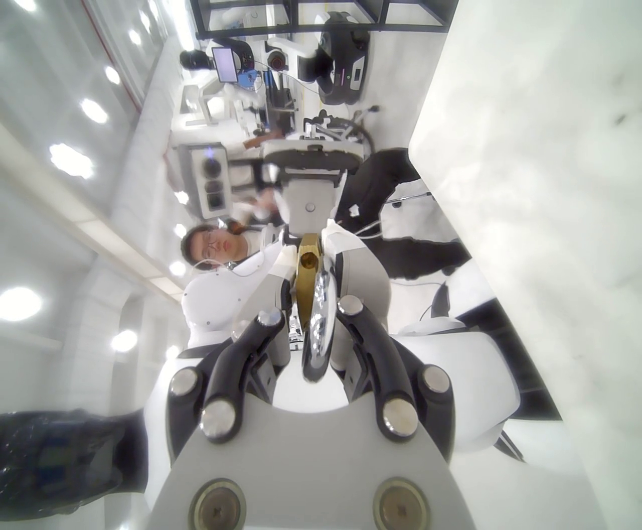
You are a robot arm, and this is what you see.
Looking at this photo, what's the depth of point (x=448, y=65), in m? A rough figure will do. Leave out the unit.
0.36
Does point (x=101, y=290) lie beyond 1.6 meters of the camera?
yes
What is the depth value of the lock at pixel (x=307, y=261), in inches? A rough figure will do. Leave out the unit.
4
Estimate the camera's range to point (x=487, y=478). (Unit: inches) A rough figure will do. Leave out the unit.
30
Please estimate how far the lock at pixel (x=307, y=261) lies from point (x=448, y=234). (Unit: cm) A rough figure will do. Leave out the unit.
130
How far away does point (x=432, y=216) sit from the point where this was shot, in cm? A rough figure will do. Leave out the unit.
133
